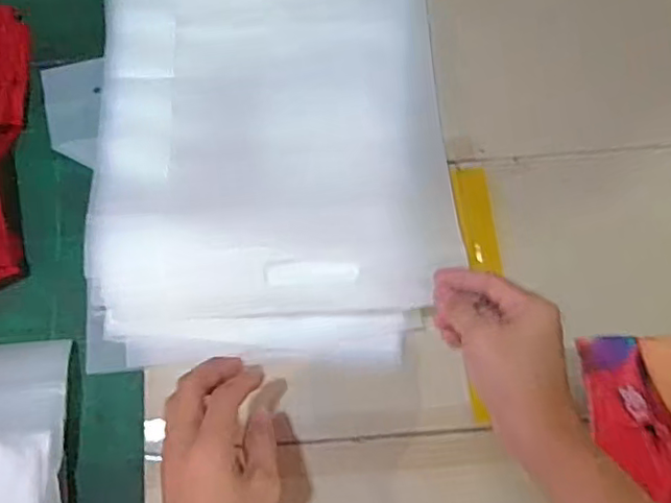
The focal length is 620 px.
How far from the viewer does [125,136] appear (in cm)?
54.1

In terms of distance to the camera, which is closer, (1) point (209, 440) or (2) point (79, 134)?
(1) point (209, 440)

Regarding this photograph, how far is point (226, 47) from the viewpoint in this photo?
58.9cm

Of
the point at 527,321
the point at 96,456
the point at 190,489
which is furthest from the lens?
the point at 96,456

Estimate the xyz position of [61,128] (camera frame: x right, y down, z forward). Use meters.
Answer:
(-0.265, -0.118, 0.568)

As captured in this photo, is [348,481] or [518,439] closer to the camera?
[518,439]

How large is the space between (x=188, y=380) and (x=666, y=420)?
1.208 ft

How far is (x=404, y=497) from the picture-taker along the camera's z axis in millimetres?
520

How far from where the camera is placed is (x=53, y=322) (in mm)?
523

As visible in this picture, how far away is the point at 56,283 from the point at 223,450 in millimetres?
246

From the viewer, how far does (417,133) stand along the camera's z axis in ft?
1.869

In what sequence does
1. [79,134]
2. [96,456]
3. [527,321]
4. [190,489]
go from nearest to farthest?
[190,489], [527,321], [96,456], [79,134]

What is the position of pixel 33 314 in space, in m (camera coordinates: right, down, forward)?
(-0.264, 0.055, 0.524)

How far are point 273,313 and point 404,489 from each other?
0.566 ft

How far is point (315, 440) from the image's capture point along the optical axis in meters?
0.522

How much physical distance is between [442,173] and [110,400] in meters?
0.344

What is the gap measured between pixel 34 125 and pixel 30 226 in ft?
0.328

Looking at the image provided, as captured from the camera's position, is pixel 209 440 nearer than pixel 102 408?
Yes

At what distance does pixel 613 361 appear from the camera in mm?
530

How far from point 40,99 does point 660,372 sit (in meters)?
0.592

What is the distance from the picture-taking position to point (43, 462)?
0.461 meters

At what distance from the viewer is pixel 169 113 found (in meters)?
0.559

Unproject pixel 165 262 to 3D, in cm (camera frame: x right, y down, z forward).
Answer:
(-14.7, 0.9, 52.3)
